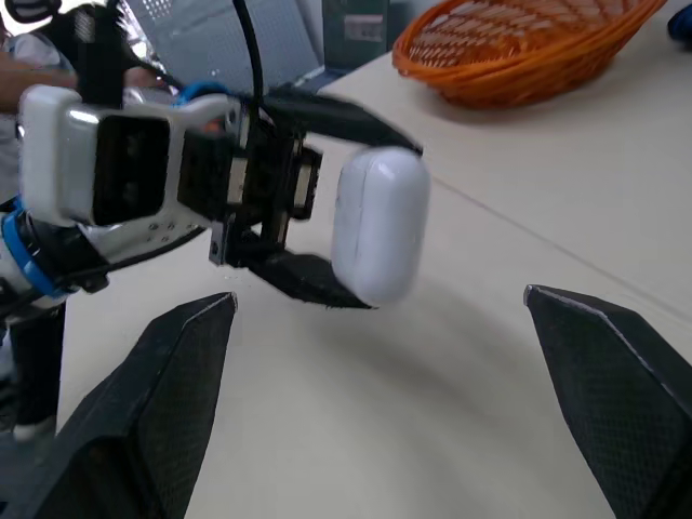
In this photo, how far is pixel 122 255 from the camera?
282mm

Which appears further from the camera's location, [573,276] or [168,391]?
[573,276]

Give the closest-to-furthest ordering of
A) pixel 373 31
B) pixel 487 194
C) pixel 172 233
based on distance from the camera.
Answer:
pixel 172 233
pixel 487 194
pixel 373 31

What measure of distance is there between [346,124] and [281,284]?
0.077 m

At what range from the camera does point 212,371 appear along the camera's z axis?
86mm

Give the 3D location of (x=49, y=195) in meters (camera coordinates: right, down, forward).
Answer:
(-0.114, -0.024, 0.161)

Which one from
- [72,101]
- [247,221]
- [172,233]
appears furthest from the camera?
[172,233]

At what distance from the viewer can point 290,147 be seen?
21.3 centimetres

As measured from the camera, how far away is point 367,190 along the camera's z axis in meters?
0.145

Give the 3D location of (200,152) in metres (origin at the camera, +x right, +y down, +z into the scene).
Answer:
(-0.066, -0.048, 0.192)

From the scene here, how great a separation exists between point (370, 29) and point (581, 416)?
1002 mm

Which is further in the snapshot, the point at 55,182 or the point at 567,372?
the point at 55,182

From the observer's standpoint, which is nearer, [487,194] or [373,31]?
[487,194]

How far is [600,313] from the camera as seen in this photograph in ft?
0.246

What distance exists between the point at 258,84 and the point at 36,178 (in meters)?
0.101

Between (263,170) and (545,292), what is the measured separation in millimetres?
155

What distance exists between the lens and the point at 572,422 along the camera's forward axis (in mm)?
84

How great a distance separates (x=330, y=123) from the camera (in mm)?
175

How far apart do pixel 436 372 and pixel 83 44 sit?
24.5 centimetres

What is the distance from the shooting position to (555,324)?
91mm

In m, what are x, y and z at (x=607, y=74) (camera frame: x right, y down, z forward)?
(0.289, -0.204, 0.462)

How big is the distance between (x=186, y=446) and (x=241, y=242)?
0.148 m

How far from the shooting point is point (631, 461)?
6.6 centimetres
